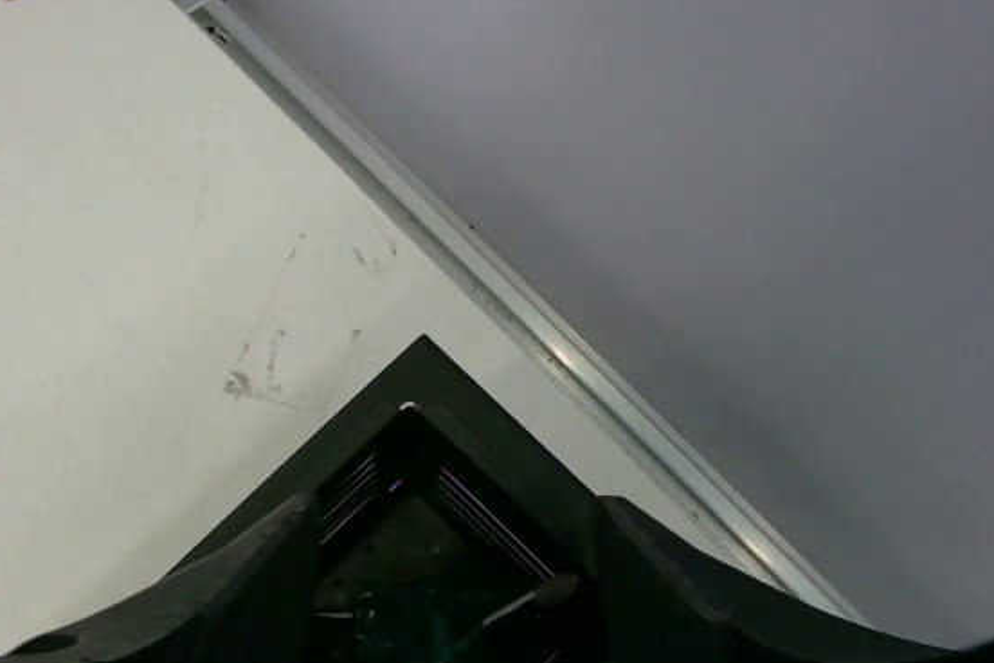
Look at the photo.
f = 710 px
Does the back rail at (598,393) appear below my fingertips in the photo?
No.
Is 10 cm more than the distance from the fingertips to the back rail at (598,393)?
No.
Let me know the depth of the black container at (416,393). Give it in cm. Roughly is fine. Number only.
17
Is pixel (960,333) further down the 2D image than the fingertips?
No.
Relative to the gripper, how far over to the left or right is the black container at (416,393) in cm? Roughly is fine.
left by 1
